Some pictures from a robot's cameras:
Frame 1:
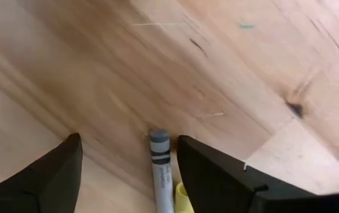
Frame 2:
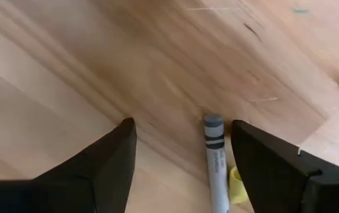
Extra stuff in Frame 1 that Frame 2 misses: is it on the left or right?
right
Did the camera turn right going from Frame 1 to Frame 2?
no
